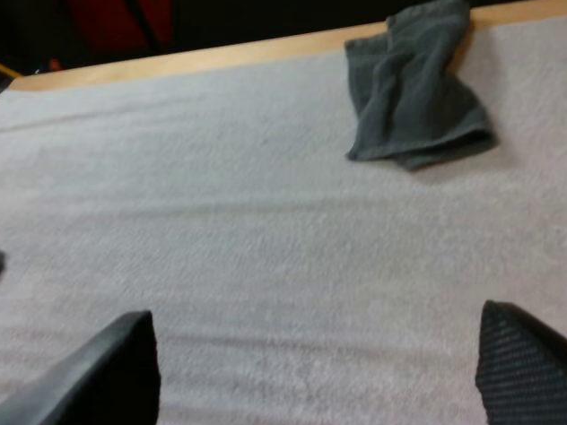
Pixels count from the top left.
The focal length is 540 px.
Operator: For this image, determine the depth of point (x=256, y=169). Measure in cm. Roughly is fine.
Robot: 64 cm
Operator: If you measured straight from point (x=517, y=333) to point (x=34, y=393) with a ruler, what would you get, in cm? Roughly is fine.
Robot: 8 cm
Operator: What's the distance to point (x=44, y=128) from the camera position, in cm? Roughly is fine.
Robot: 84 cm
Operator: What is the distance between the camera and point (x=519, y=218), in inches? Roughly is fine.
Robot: 19 in
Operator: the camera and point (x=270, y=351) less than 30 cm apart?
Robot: no
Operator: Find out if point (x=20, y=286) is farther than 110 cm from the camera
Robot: no
